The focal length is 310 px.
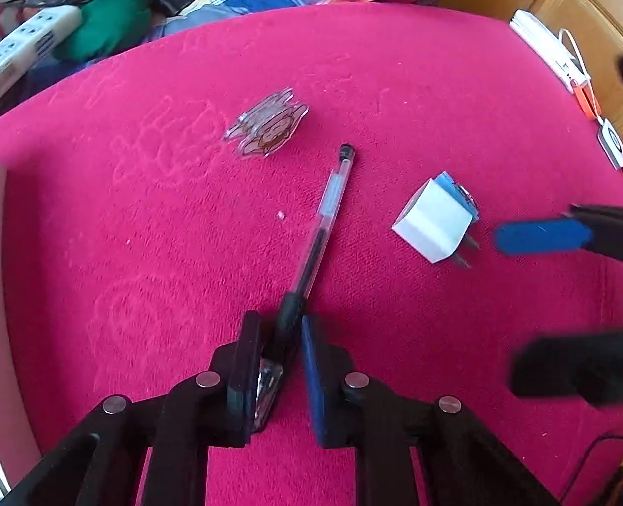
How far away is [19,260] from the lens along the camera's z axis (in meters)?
0.11

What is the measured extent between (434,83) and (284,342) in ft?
0.72

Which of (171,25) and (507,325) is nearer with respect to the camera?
(507,325)

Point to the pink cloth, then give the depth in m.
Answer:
(134,223), 0.129 m

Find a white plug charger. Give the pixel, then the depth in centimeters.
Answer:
(431,223), 13.3 centimeters

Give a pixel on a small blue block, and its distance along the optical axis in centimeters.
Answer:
(458, 191), 15.1 centimeters

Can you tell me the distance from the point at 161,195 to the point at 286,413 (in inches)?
4.65

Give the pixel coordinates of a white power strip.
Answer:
(20, 50)

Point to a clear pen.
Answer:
[329,203]

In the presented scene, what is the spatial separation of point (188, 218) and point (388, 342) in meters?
0.11

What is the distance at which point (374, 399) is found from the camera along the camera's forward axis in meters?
0.07

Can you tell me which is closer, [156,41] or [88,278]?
[88,278]

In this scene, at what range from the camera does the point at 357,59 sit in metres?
0.19

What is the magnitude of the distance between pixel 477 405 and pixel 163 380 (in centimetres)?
16.2

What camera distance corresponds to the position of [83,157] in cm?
13.1

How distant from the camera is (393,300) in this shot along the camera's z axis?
14.4 cm

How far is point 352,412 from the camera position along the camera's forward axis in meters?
0.07

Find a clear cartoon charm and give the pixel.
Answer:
(268,126)

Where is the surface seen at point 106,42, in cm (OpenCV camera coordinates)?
(-18.1, -19.5, 18.2)

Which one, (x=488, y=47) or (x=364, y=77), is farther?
(x=488, y=47)

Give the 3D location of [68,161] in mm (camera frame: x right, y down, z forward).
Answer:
(-137, -53, 128)

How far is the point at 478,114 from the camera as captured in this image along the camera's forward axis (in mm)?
203

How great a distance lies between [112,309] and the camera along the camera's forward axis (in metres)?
0.12
